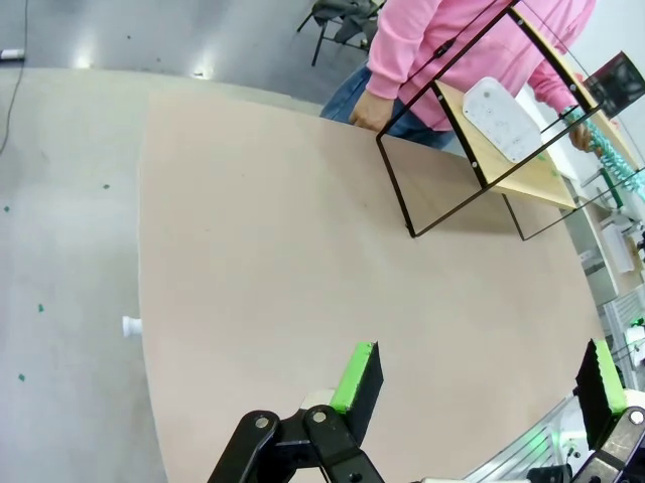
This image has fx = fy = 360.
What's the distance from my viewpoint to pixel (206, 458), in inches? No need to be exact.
12
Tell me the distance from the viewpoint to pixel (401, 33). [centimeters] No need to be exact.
59
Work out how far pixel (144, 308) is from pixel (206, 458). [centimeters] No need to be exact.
16
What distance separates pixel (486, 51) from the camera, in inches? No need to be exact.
25
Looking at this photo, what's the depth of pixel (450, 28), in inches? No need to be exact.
24
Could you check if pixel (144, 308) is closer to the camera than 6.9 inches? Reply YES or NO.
NO.
